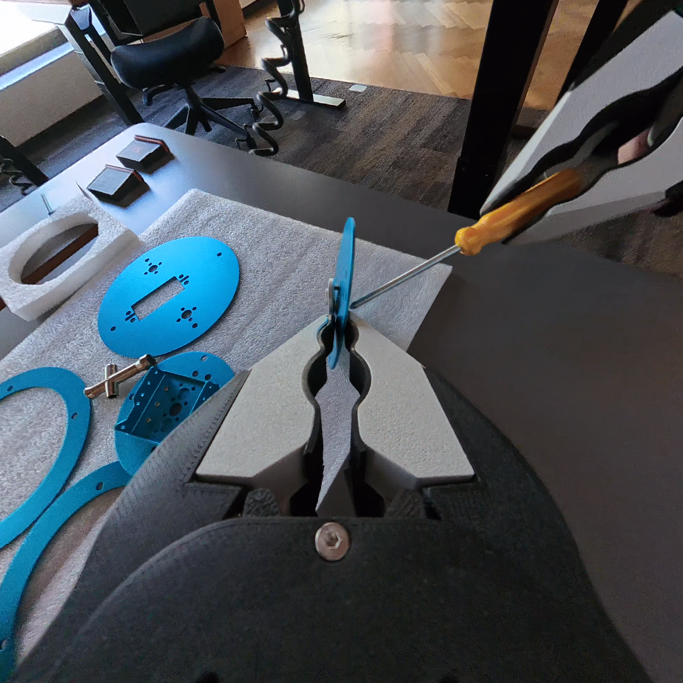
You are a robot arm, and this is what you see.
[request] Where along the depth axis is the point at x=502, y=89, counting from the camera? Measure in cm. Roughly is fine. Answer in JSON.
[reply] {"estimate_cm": 45}
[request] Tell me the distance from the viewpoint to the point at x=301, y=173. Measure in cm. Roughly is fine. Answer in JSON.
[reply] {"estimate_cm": 29}
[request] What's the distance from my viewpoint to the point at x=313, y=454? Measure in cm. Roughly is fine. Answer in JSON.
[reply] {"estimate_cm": 7}
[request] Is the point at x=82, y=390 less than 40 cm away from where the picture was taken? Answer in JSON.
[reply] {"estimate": true}
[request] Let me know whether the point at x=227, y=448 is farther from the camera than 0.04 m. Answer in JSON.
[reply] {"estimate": true}
